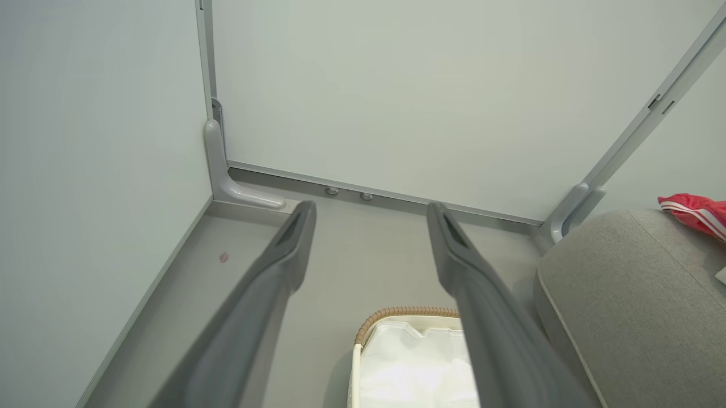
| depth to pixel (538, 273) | 24.0 inches. |
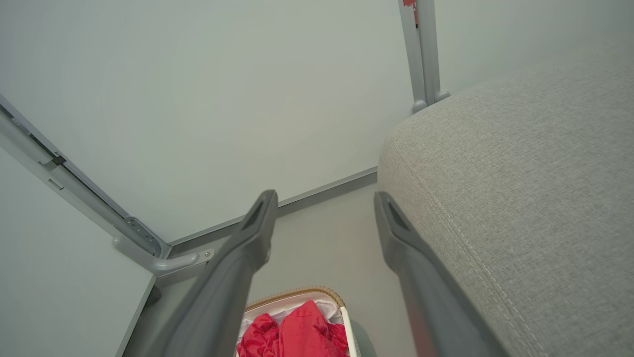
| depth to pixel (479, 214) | 9.0 inches. |
